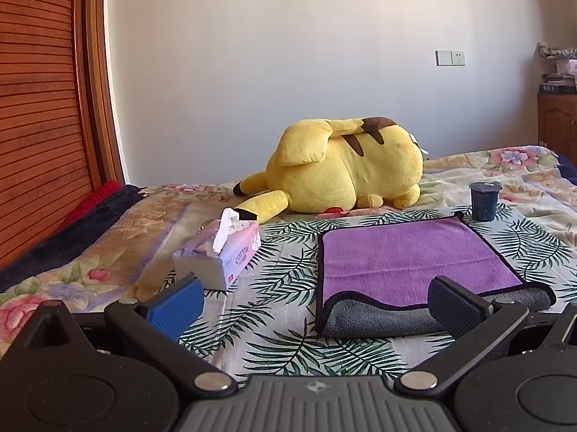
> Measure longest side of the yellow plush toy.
~377 mm
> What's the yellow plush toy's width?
~211 mm
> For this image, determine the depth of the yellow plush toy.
~810 mm
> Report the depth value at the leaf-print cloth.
~521 mm
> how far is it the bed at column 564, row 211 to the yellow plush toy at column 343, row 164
~541 mm
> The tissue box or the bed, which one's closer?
The tissue box
